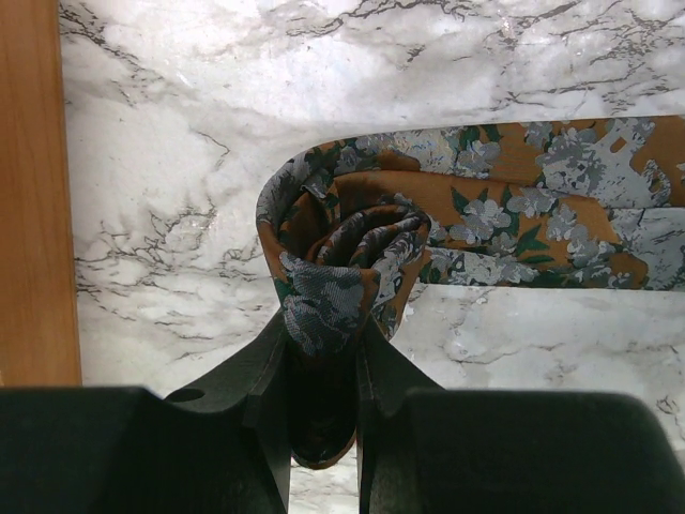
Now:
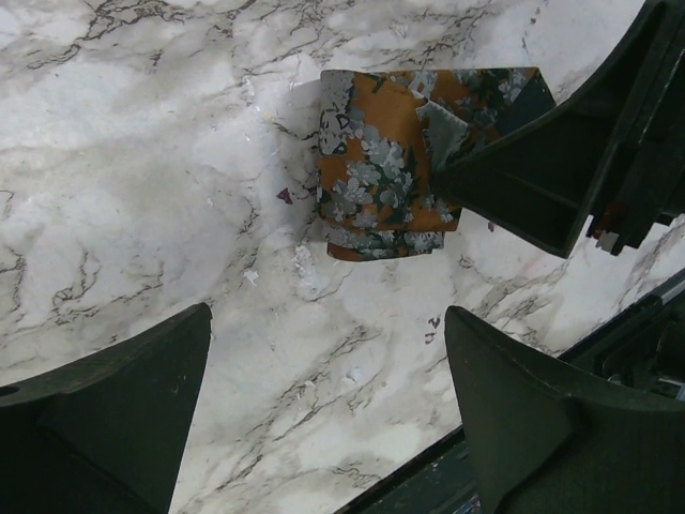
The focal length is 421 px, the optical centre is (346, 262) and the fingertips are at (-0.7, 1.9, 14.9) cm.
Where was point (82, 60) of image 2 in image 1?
[339, 38]
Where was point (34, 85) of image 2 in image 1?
[285, 52]
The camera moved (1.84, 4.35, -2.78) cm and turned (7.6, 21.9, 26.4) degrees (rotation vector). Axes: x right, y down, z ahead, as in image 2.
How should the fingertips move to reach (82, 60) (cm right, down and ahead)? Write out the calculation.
In image 1: (339, 38)
Lens distortion: small
Corrected for the turn = (339, 38) rotated by (-7.6, -21.9, -26.4) degrees = (82, 147)
Disparity in y = 147 − 60 = 87 px
Pixels from centre = 147 − 262 = -115 px
Depth = (focal length × move down − pixels from centre × move ahead) / disparity = (421 × 4.35 − (-115) × (-2.78)) / 87 = (1831.35 − 319.7) / 87 = 1511.65 / 87 = 17.4 cm
Right of the camera ≈ -11.0 cm
Down from the camera ≈ -8.5 cm
From the fingertips = (right, down, depth) − fingertips = (-11.0, -8.5, 17.4) − (-0.7, 1.9, 14.9) = (-10.3, -10.4, 2.5) cm
If I closed now, would that point be between the fingertips? no
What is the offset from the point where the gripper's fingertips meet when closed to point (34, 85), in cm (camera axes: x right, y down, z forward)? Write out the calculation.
In image 1: (285, 52)
Lens distortion: small
Corrected for the turn = (285, 52) rotated by (-7.6, -21.9, -26.4) degrees = (24, 179)
Disparity in y = 179 − 85 = 94 px
Pixels from centre = 179 − 262 = -83 px
Depth = (focal length × move down − pixels from centre × move ahead) / disparity = (421 × 4.35 − (-83) × (-2.78)) / 94 = (1831.35 − 230.74) / 94 = 1600.61 / 94 = 17.0 cm
Right of the camera ≈ -12.8 cm
Down from the camera ≈ -7.3 cm
From the fingertips = (right, down, depth) − fingertips = (-12.8, -7.3, 17.0) − (-0.7, 1.9, 14.9) = (-12.1, -9.2, 2.1) cm
If I closed now, would that point be between the fingertips? no
